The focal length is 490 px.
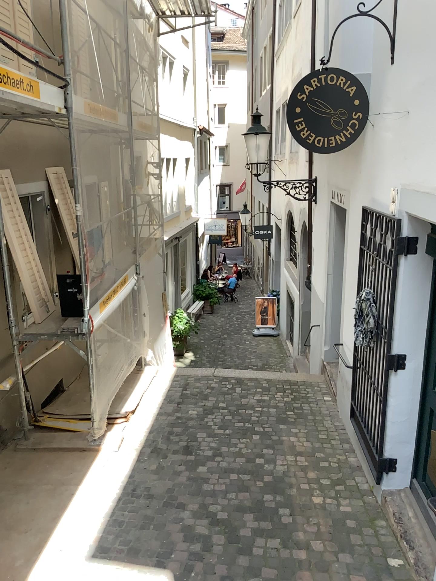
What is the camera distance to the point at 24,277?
4781 millimetres

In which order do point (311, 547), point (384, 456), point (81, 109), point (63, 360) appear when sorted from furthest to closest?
point (63, 360) → point (81, 109) → point (384, 456) → point (311, 547)

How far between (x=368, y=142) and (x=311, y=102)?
0.84m

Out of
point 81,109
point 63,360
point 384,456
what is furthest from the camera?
point 63,360

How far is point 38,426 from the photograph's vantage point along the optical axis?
497 cm

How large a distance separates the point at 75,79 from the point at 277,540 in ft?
13.1

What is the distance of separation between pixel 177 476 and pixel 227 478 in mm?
436

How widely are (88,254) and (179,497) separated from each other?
2.38 meters

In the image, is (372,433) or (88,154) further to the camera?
(88,154)

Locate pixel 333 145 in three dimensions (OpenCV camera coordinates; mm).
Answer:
(856, -1070, 3617)

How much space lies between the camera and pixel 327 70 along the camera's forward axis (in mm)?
3580

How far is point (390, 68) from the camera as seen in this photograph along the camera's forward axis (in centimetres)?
340

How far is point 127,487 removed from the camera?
402 centimetres

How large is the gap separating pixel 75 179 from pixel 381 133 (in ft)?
9.00

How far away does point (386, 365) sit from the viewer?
3.56m

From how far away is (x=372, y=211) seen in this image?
161 inches

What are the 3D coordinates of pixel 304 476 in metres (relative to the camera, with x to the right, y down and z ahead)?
(0.75, 1.64, 4.24)

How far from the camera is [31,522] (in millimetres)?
3504

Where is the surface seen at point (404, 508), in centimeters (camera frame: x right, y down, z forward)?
(136, 162, 357)

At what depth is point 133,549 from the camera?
10.7 feet

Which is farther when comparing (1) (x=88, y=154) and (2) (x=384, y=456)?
(1) (x=88, y=154)

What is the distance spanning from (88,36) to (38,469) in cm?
394
